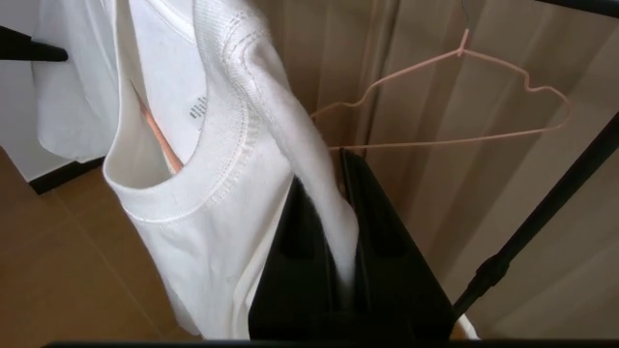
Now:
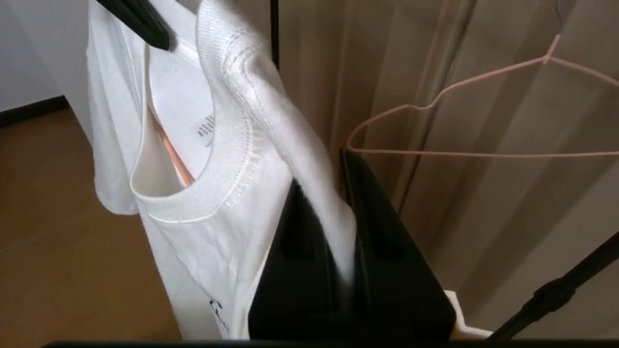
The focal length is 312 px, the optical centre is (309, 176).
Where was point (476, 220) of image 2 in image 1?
[424, 205]
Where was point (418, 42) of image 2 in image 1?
[354, 39]
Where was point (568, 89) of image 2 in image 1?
[489, 77]
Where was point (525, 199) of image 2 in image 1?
[464, 181]
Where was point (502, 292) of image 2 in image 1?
[454, 269]
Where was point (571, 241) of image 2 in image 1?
[506, 214]
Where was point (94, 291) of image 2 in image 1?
[34, 331]
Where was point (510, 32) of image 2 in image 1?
[435, 26]
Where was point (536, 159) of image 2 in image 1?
[469, 142]
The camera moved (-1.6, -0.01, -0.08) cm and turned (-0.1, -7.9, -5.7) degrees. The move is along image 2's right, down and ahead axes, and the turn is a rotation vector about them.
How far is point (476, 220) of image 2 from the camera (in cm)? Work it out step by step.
Match in image 1: (424, 205)
Lens distortion: small
Corrected for the turn = (424, 205) rotated by (0.1, 7.9, 5.7) degrees = (472, 220)
Parallax in x = 472 − 476 = -4 px, too small to triangulate
Estimated depth ≈ 97.7 cm
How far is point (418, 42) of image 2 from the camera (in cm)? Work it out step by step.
Match in image 1: (354, 39)
Lens distortion: small
Corrected for the turn = (354, 39) rotated by (0.1, 7.9, 5.7) degrees = (413, 41)
Parallax in x = 413 − 418 = -5 px, too small to triangulate
Estimated depth ≈ 85.8 cm
